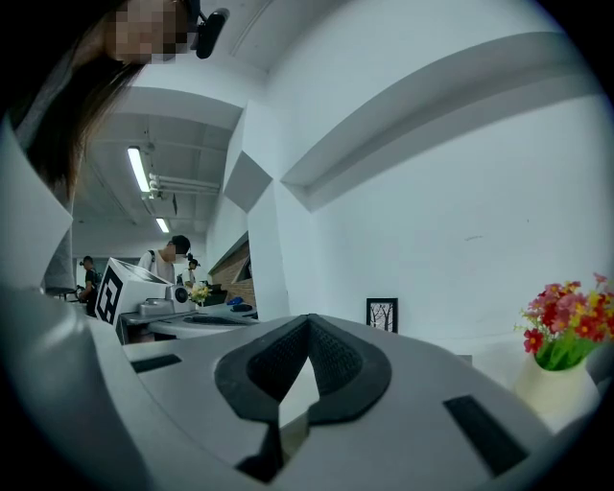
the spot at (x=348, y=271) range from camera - 0.566 m
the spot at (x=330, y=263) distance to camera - 0.638 m
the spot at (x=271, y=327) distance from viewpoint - 0.085 m
